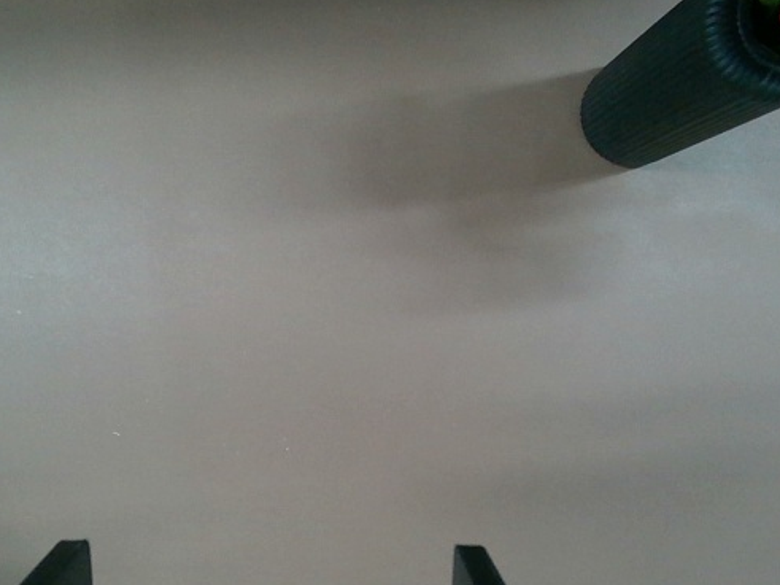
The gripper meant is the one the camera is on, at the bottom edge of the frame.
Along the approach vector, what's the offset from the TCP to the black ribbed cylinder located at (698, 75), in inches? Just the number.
9.7
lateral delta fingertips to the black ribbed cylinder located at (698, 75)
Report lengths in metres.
right: 0.255
